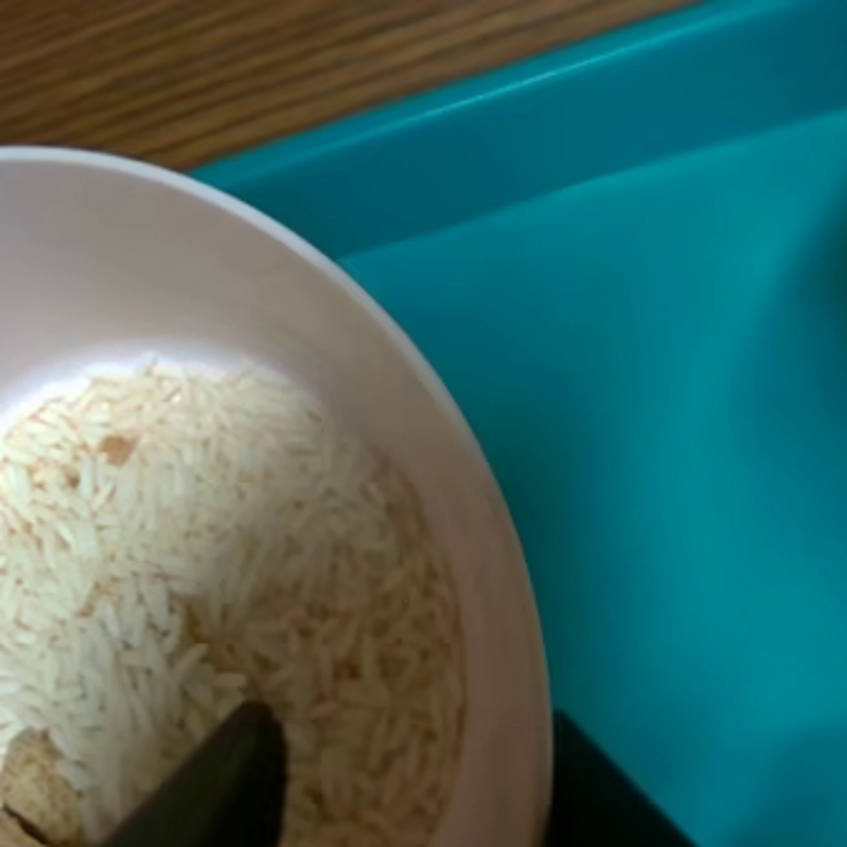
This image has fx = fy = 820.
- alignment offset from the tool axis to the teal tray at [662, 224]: Right by 3.8 cm; up by 5.0 cm
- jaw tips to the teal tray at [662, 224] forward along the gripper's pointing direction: 5.1 cm
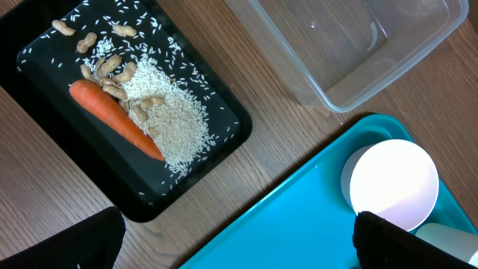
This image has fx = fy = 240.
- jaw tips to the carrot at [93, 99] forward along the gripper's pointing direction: 19.8 cm
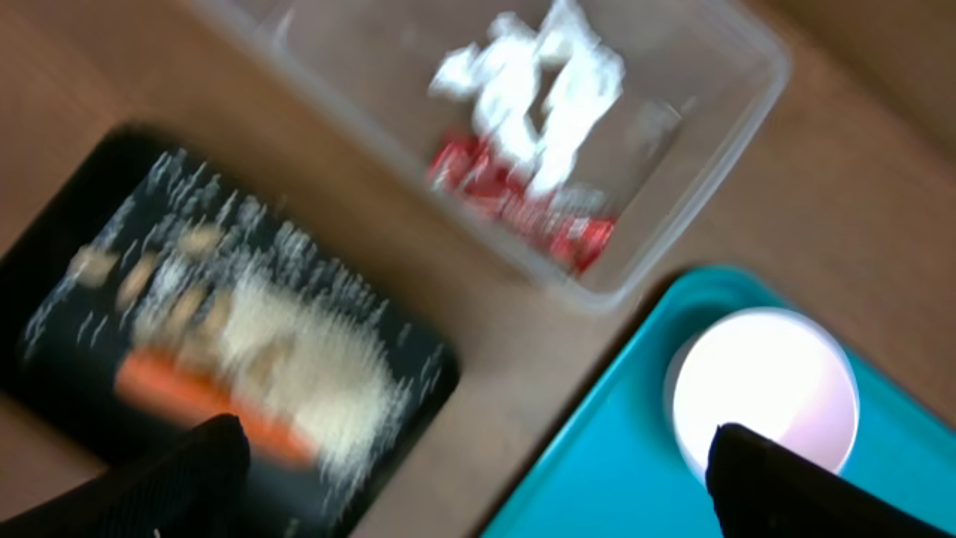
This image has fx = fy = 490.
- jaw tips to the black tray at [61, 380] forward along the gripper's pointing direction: 18.6 cm
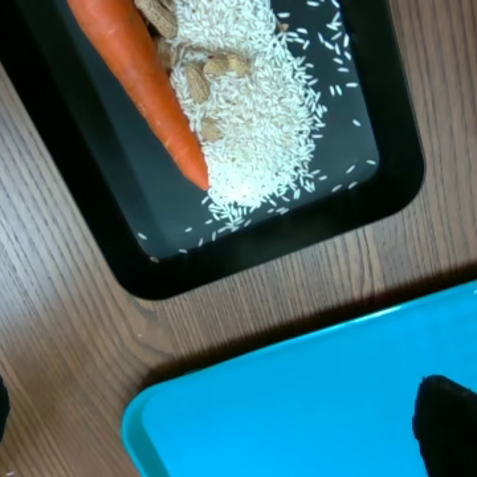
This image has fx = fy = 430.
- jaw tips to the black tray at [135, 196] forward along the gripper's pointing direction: 19.1 cm
